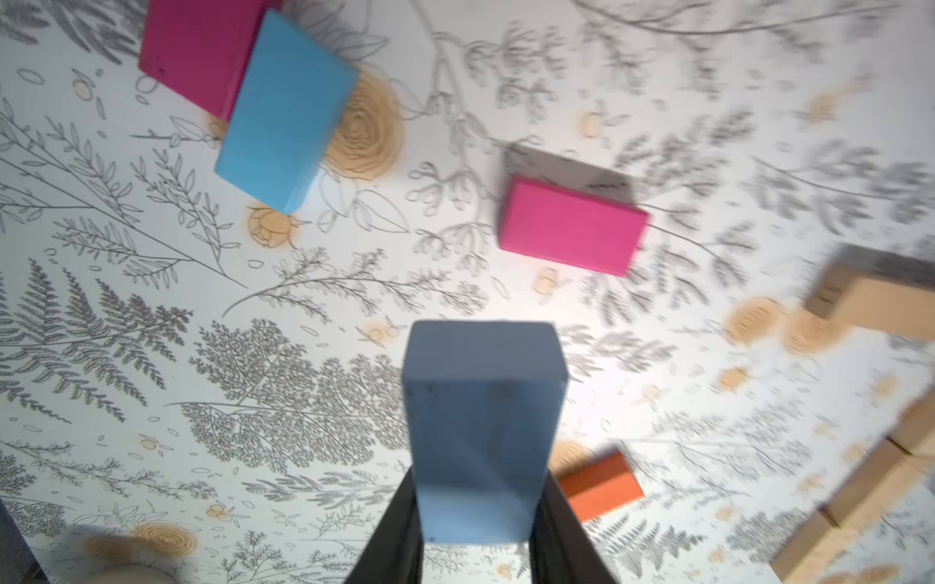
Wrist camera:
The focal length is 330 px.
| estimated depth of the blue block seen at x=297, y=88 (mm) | 113 |
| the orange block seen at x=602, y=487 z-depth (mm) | 210 |
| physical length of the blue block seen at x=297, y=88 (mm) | 57 |
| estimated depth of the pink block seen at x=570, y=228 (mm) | 137 |
